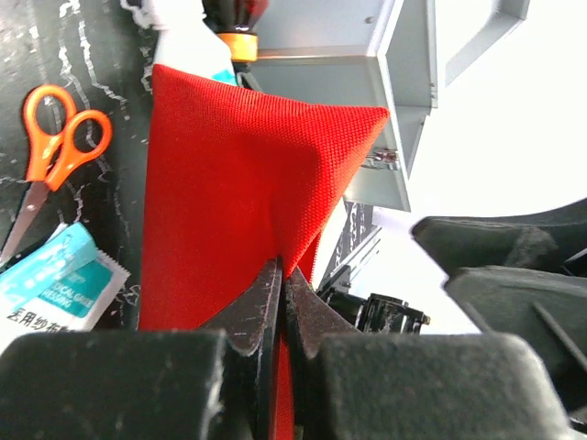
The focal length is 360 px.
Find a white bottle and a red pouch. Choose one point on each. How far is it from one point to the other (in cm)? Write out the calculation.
White bottle: at (188, 46), depth: about 20.1 cm
Red pouch: at (251, 169), depth: about 14.9 cm
Gap across the image: about 8.7 cm
Depth gap = 20.1 - 14.9 = 5.2 cm
Total distance = sqrt(gap across the image^2 + depth gap^2) = sqrt(8.7^2 + 5.2^2) = 10.1 cm
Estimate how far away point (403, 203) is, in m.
0.41
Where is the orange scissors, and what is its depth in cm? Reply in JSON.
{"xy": [46, 181], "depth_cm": 17.6}
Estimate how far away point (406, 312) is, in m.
0.49
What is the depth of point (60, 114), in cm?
17.8
